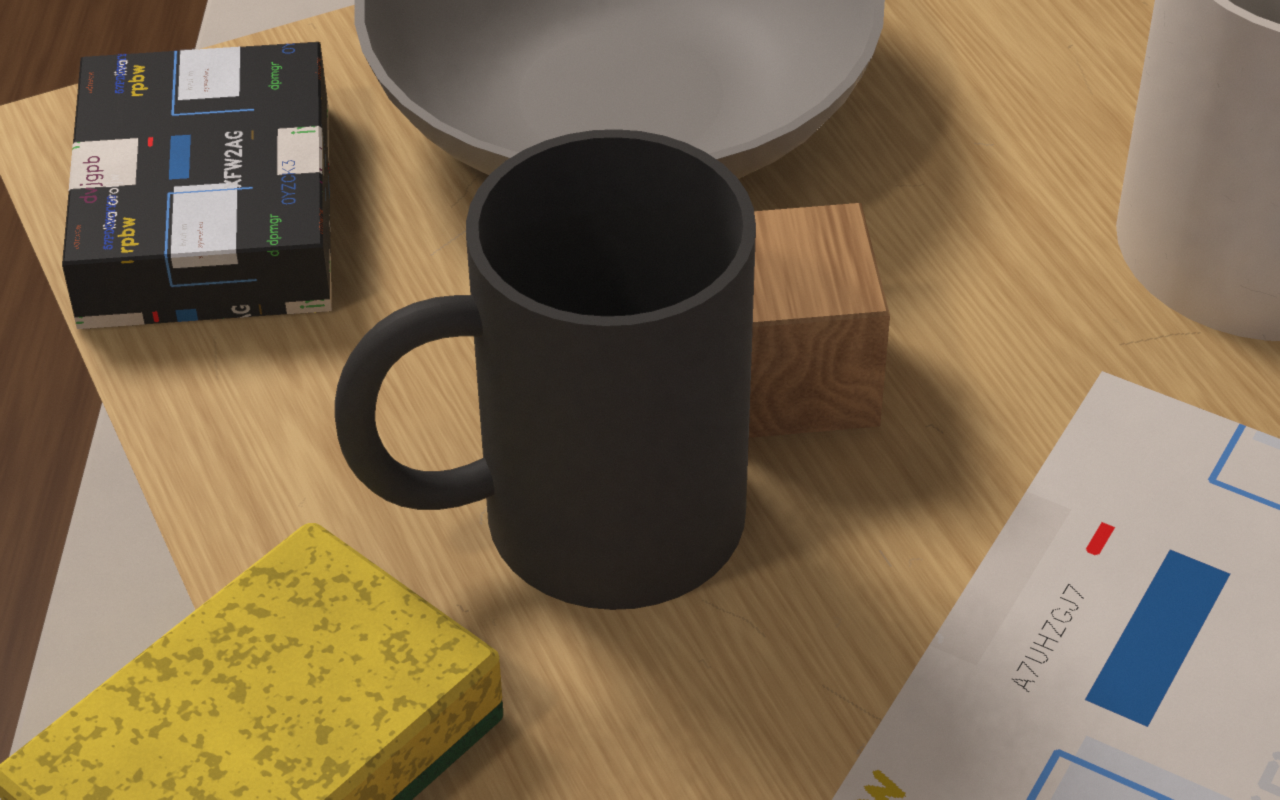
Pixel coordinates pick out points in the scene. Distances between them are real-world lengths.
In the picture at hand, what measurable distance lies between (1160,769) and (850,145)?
0.239m

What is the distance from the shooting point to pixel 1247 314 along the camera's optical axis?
2.321 ft

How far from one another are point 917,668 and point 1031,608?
0.118 feet

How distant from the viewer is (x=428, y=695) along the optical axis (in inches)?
23.53

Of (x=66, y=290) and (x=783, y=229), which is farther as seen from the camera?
(x=66, y=290)

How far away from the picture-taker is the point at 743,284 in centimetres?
59.2

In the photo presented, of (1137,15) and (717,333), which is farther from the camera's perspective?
(1137,15)

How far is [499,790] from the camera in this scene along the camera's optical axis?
610mm

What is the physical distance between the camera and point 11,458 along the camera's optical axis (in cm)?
157.4

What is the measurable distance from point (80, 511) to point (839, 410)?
20.4 centimetres

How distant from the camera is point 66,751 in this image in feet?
1.927

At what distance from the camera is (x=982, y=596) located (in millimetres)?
650

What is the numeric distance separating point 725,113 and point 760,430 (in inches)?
5.19

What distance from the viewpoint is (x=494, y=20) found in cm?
80.1

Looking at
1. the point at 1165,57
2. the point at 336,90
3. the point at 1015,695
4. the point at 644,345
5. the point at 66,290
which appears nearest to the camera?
the point at 644,345

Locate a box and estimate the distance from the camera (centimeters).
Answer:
(199, 186), 72.1 centimeters

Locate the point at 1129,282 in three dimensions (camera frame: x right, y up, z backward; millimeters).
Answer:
(141, 34, -729)

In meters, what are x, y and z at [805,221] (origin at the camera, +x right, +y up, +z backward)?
(0.045, 0.048, -0.683)

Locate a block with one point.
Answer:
(816, 323)
